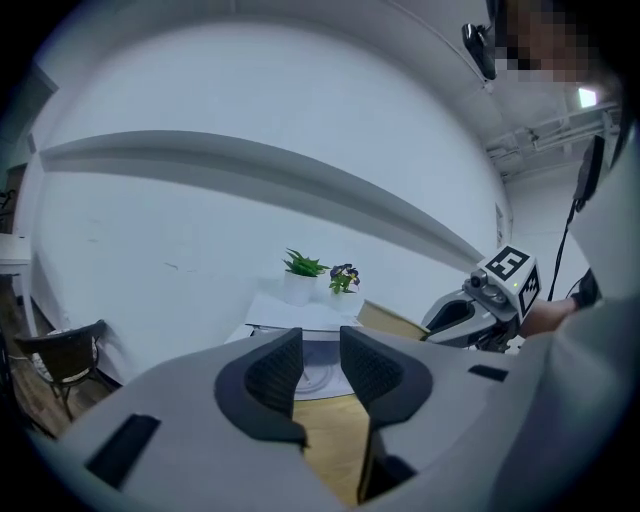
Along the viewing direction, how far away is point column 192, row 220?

approx. 497mm

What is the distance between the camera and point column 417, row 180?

approx. 631mm

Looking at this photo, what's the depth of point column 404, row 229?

approx. 806mm

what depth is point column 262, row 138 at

approx. 424mm

